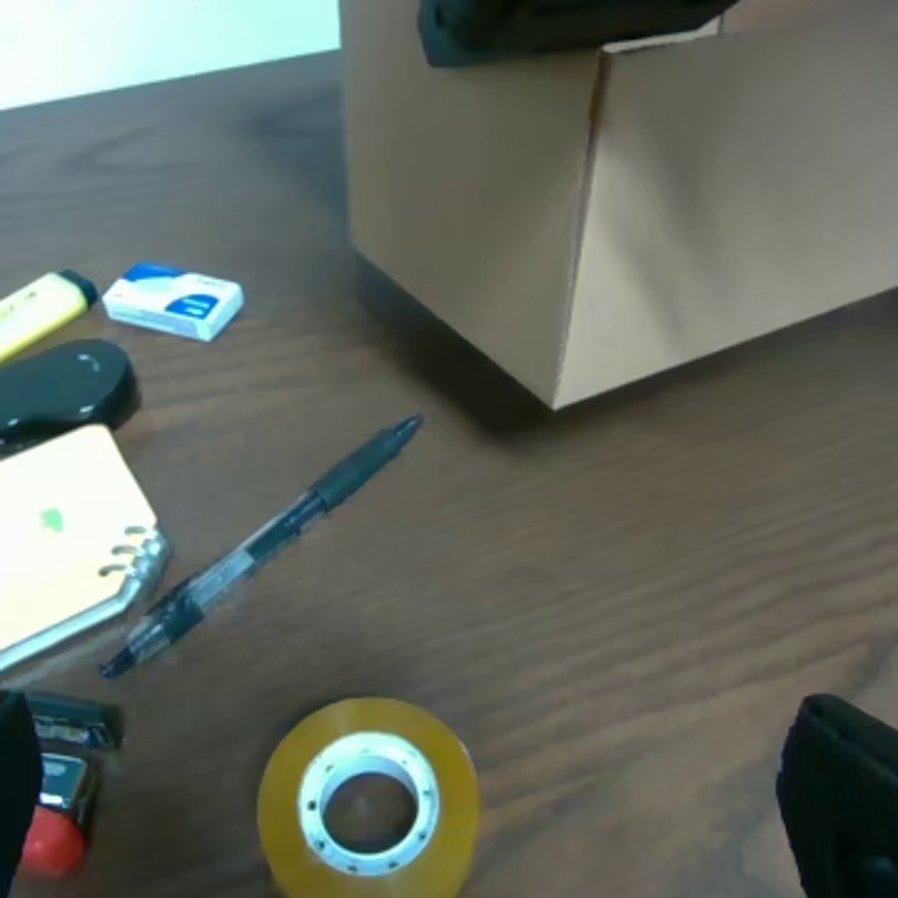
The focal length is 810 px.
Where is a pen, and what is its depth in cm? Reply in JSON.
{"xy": [188, 599], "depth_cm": 25.8}
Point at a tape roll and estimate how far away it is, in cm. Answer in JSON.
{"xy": [382, 737], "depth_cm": 21.3}
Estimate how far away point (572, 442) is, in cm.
31.1
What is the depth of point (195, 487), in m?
0.298
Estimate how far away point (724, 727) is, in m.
0.232
